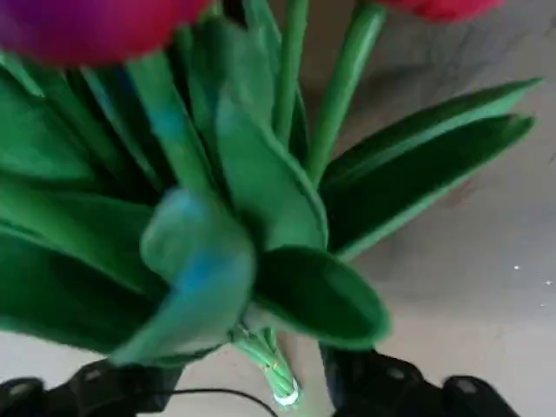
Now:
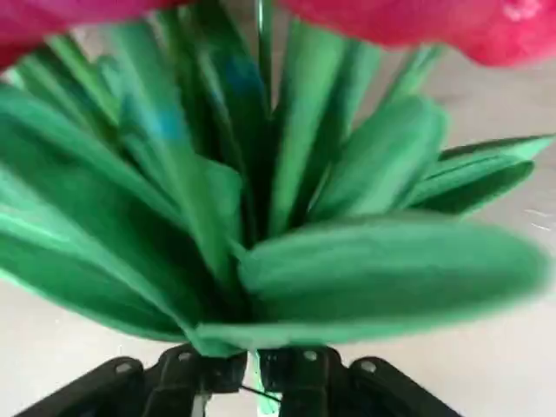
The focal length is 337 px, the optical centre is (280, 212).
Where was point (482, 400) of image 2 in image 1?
out of view
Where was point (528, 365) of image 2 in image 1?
out of view
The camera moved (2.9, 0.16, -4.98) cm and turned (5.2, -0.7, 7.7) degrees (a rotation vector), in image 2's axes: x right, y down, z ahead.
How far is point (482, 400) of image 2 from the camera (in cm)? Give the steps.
In image 1: out of view, so can't triangulate
Depth ~ 31.1 cm
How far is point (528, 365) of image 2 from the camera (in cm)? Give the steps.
In image 1: out of view, so can't triangulate
Depth ~ 27.2 cm
